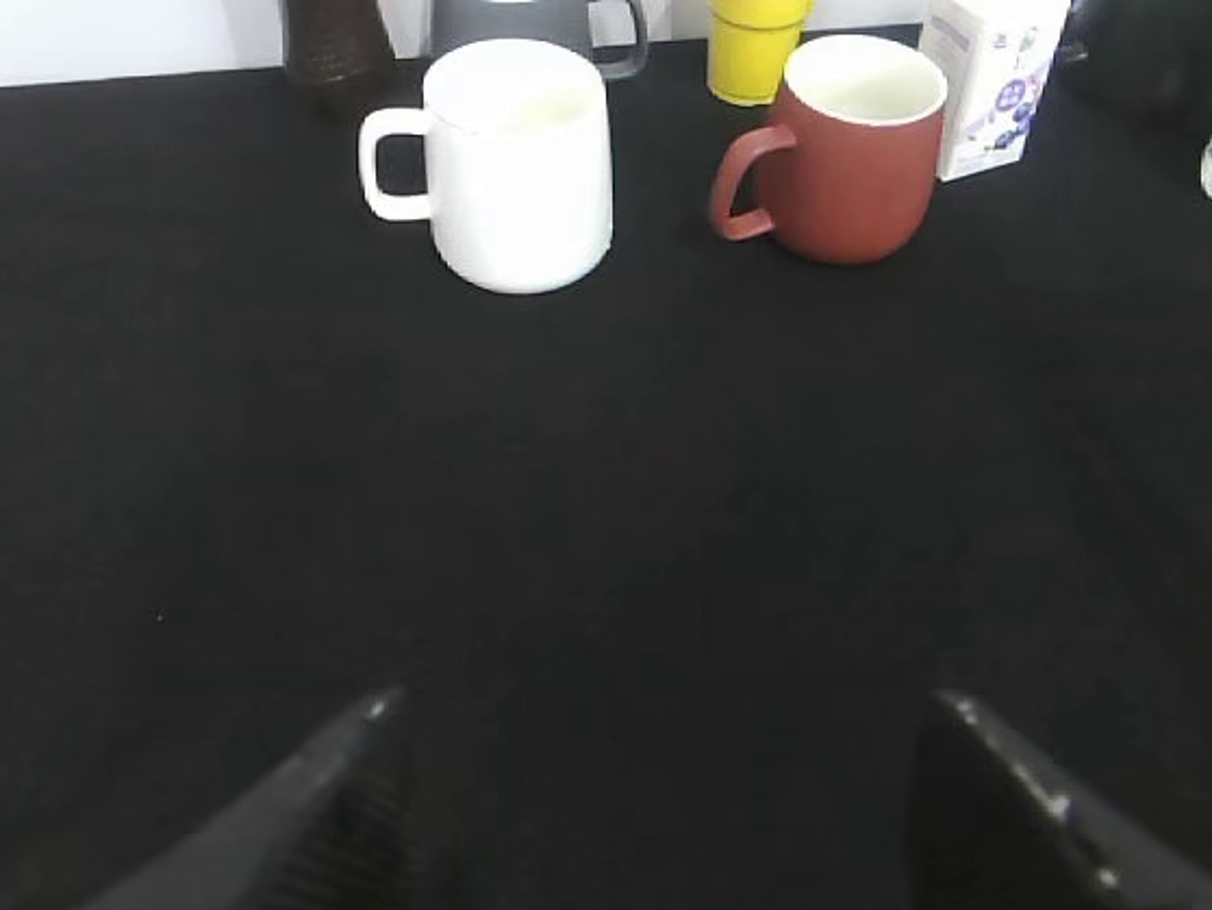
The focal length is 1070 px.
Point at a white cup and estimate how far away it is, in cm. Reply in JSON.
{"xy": [513, 107], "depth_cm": 50.2}
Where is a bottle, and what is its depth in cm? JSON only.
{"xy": [339, 55], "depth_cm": 56.0}
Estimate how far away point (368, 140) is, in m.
0.472
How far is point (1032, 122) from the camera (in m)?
0.611
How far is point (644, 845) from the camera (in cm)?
32.3
